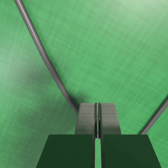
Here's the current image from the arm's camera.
What's the z-distance of the point at (19, 25) from the camera?
a) 25.6 cm b) 8.3 cm c) 44.9 cm d) 14.6 cm
d)
What is the Euclidean distance between the point at (42, 119) and the point at (165, 82)?
a) 16.4 cm b) 26.3 cm c) 6.4 cm d) 10.2 cm
a)
Guess how far the point at (165, 82) is from the lens.
a) 8.1 cm b) 16.0 cm
b)
